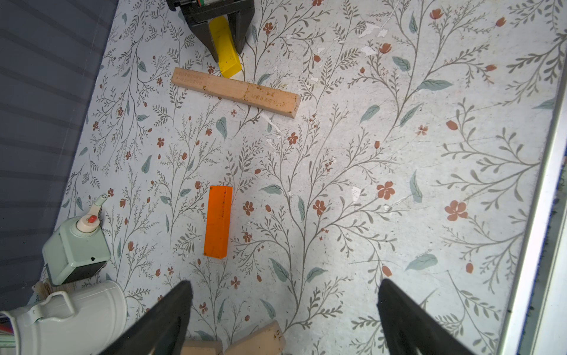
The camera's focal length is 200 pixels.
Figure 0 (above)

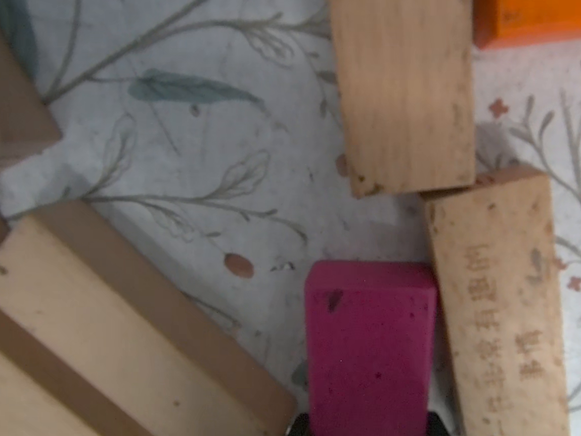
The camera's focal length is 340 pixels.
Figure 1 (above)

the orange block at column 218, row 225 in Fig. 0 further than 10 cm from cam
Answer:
yes
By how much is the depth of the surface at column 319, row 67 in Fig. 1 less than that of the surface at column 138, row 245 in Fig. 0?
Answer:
25.3 cm
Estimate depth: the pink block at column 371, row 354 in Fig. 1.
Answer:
7.1 cm
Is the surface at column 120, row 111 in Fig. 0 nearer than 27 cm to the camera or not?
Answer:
no
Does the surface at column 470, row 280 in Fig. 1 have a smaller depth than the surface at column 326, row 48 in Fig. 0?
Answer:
yes
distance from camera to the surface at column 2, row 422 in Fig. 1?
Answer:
10.2 cm
